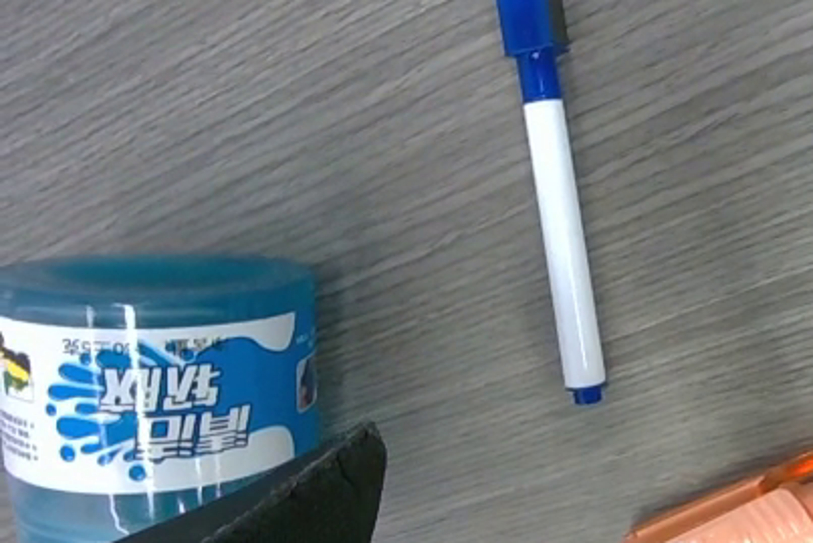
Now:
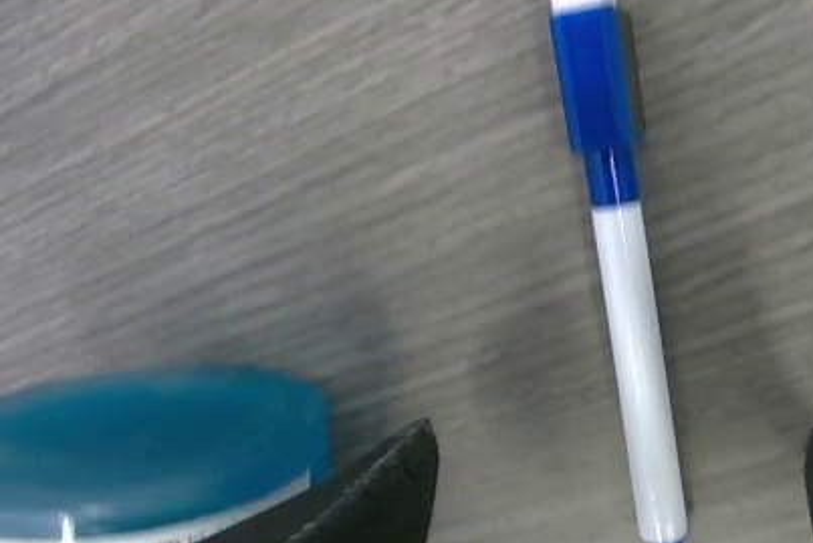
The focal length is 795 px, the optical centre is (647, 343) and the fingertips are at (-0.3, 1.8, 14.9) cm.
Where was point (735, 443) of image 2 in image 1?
[644, 305]
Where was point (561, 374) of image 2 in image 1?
[505, 251]
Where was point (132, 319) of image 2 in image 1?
[164, 219]
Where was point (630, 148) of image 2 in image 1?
[552, 55]
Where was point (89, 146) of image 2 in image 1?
[138, 75]
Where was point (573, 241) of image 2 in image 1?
[514, 139]
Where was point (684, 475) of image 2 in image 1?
[604, 336]
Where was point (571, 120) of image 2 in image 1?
[506, 35]
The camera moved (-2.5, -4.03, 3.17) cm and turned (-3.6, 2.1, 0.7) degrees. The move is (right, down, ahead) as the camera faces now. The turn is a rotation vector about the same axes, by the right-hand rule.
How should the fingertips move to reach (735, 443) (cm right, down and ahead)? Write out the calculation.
Match in image 1: (644, 305)
Lens distortion: small
With the camera's turn undone = (644, 305) rotated by (3.6, -2.1, -0.7) degrees = (614, 255)
Shift in y = 255 − 443 = -188 px
Pixels from centre = 255 − 343 = -88 px
Depth = (focal length × move down − pixels from centre × move ahead) / shift = (795 × (-4.03) − (-88) × 3.17) / (-188) = (-3203.85 − (-278.96)) / (-188) = -2924.89 / (-188) = 15.6 cm
Right of the camera = (x − centre x) × depth / focal length = (735 − 647) × 15.6 / 795 = 1.7 cm
Down from the camera = (y − centre y) × depth / focal length = (443 − 343) × 15.6 / 795 = 2.0 cm
Offset = (right, down, depth) − fingertips = (1.7, 2.0, 15.6) − (-0.3, 1.8, 14.9) = (2.0, 0.2, 0.7) cm
Between the fingers? maybe
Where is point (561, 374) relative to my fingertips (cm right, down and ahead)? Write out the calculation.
Match in image 1: (505, 251)
Lens distortion: small
With the camera's turn undone = (505, 251) rotated by (3.6, -2.1, -0.7) degrees = (472, 201)
Shift in y = 201 − 374 = -173 px
Pixels from centre = 201 − 343 = -142 px
Depth = (focal length × move down − pixels from centre × move ahead) / shift = (795 × (-4.03) − (-142) × 3.17) / (-173) = (-3203.85 − (-450.14)) / (-173) = -2753.71 / (-173) = 15.9 cm
Right of the camera = (x − centre x) × depth / focal length = (561 − 647) × 15.9 / 795 = -1.7 cm
Down from the camera = (y − centre y) × depth / focal length = (374 − 343) × 15.9 / 795 = 0.6 cm
Offset = (right, down, depth) − fingertips = (-1.7, 0.6, 15.9) − (-0.3, 1.8, 14.9) = (-1.4, -1.2, 1.0) cm
Between the fingers? no
